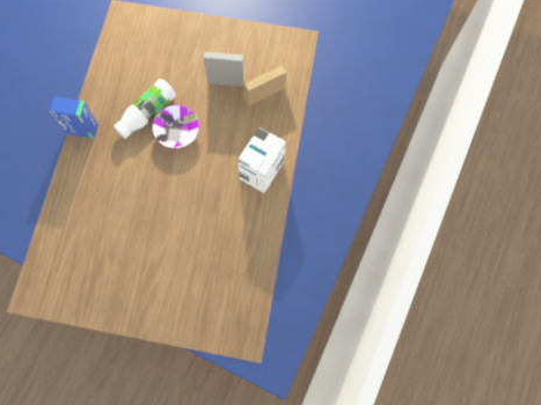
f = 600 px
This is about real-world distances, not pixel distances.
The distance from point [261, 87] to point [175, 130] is 0.174 meters.
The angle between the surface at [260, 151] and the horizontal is 0 deg.
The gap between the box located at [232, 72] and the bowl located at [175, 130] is 0.070 meters.
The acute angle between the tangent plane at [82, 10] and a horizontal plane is 0 deg.
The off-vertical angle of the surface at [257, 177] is 1 deg.
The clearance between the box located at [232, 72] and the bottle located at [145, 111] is 0.065 meters.
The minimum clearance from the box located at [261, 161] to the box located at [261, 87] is 0.088 meters.
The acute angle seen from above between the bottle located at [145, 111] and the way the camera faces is 38 deg.
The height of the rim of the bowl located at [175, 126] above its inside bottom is 0.022 meters.
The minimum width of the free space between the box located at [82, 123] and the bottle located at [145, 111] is 0.036 meters.
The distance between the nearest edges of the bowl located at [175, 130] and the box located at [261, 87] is 0.097 meters.
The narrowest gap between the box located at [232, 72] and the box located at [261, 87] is 0.023 meters.
